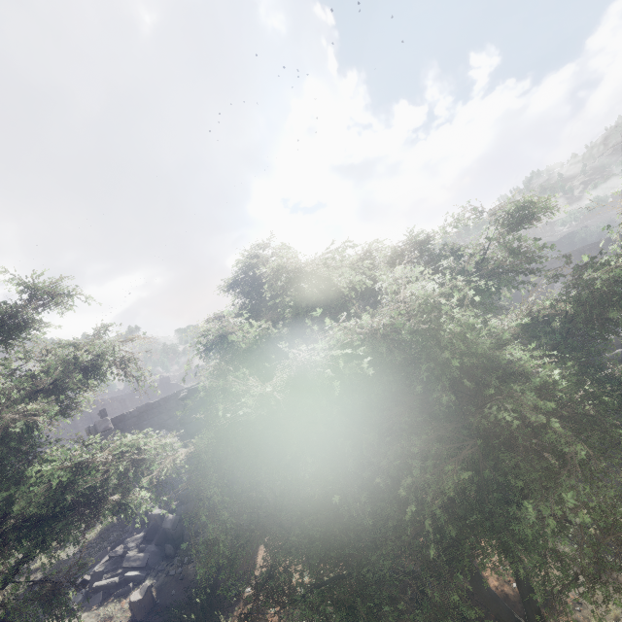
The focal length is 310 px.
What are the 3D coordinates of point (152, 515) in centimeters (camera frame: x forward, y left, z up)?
(1120, 572, -736)

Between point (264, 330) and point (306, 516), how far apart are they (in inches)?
129

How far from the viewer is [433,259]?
599 centimetres

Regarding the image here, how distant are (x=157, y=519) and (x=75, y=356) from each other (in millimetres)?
7822

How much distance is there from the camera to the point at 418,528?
11.9ft

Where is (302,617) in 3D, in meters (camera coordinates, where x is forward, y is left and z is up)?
(3.46, 0.09, -3.41)

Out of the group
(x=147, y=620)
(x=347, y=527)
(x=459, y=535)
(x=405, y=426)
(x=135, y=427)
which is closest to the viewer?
(x=405, y=426)

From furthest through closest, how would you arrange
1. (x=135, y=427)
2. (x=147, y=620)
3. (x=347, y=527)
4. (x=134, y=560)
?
(x=135, y=427) > (x=134, y=560) > (x=147, y=620) > (x=347, y=527)

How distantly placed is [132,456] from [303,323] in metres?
3.25

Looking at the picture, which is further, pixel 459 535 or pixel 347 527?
pixel 347 527

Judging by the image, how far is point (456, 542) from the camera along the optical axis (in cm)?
333

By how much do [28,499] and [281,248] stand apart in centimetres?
742

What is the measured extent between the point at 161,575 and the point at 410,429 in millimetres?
11133

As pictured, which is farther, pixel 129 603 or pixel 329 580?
pixel 129 603

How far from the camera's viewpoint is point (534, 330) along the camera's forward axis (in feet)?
10.8

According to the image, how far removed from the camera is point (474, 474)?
3.56 m

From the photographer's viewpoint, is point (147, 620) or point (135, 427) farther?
point (135, 427)

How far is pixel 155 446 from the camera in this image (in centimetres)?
529

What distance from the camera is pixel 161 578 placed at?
9.29m

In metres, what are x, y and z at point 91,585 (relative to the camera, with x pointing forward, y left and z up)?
(9.45, 6.66, -8.35)

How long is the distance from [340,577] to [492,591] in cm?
285

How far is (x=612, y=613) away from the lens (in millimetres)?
5516

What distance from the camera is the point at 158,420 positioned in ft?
53.8
